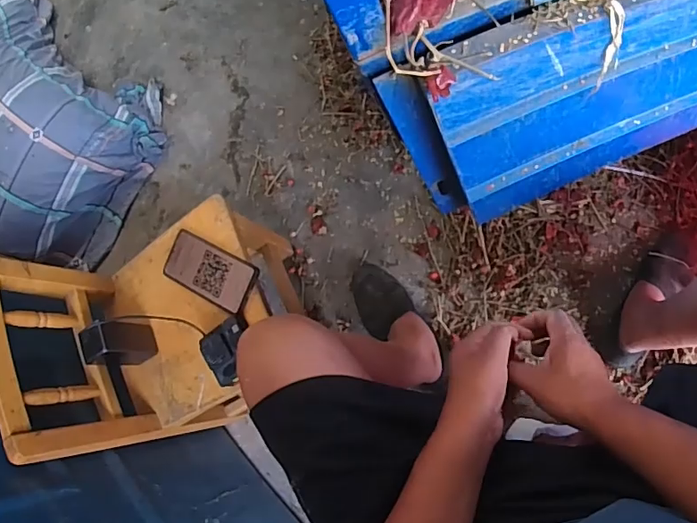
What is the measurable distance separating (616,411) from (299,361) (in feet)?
0.966

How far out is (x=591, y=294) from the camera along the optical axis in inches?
36.52

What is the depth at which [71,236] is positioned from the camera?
4.274ft

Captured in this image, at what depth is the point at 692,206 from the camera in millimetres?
881

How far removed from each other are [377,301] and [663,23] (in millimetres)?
653

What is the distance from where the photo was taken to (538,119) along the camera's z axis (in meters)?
0.558

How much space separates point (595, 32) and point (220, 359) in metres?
0.612

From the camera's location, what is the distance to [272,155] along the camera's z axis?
117.9cm

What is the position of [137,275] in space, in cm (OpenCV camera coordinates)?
(-35.6, 1.6, 86.6)

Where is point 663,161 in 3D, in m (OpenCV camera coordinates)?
(0.568, -0.197, 0.881)

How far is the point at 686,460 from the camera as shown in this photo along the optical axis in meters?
0.357

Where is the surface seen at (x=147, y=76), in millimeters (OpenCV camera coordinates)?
(-566, -486, 1348)

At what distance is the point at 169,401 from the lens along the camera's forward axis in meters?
0.806

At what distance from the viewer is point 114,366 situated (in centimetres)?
83.2

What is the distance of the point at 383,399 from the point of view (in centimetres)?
51.6

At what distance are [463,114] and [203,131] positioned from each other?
2.886ft
